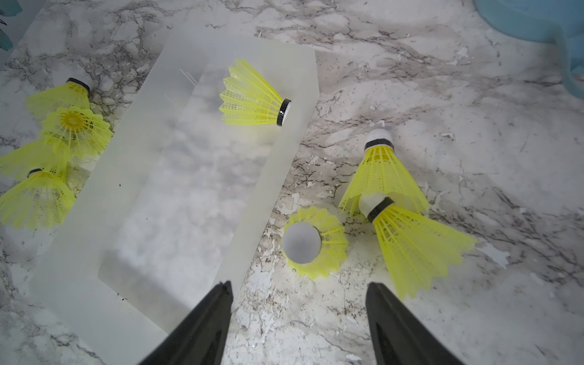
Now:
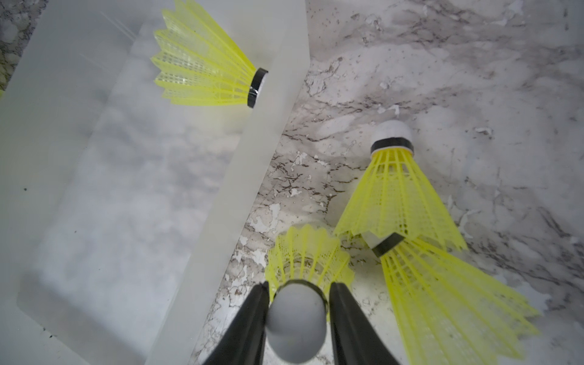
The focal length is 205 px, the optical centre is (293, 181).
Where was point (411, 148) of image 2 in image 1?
[391, 146]
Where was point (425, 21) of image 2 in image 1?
[399, 64]
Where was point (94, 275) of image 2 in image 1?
[158, 251]
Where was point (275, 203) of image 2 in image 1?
[295, 192]
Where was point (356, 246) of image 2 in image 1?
[357, 221]
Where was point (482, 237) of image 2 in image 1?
[453, 211]
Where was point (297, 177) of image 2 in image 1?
[312, 173]
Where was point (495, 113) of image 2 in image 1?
[455, 123]
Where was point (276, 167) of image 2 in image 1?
[296, 167]
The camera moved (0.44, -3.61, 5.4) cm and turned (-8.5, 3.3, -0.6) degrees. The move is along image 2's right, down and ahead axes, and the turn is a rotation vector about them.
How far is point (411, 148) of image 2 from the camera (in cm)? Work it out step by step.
In image 1: (391, 146)
Lens distortion: small
Without the rotation = (391, 146) rotated by (8.5, -3.3, 0.6) degrees = (381, 116)
Shift in y = 116 - 148 = -32 px
Pixels from centre = 116 - 181 = -65 px
Depth = (focal length * move down - pixels from centre * move ahead) / shift = (205 * (-3.61) - (-65) * 5.4) / (-32) = (-740.05 - (-351)) / (-32) = -389.05 / (-32) = 12.2 cm
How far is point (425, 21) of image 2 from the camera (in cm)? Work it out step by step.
In image 1: (399, 64)
Lens distortion: small, but non-square pixels can throw off triangulation
Estimated depth ≈ 15.7 cm
